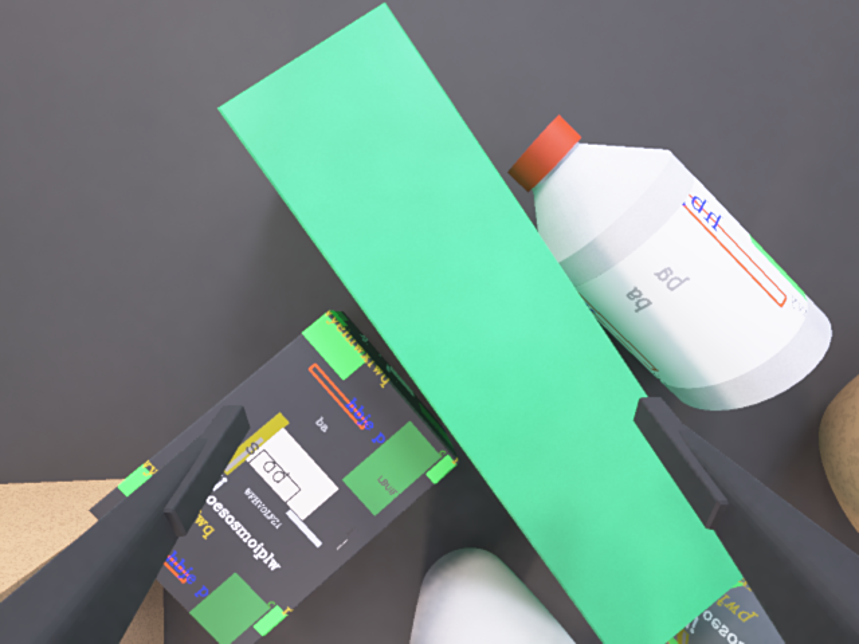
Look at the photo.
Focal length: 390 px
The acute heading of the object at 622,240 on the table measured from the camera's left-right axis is 43 degrees.
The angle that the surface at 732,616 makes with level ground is 90 degrees.
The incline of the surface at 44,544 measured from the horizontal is 90 degrees.
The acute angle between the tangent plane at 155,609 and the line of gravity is 0 degrees.
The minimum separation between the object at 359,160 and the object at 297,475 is 0.2 inches.
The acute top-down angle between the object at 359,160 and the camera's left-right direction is 55 degrees.
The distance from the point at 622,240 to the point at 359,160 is 3.9 inches.
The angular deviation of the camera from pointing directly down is 6 degrees.
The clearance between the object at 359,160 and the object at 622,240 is 0.5 inches.
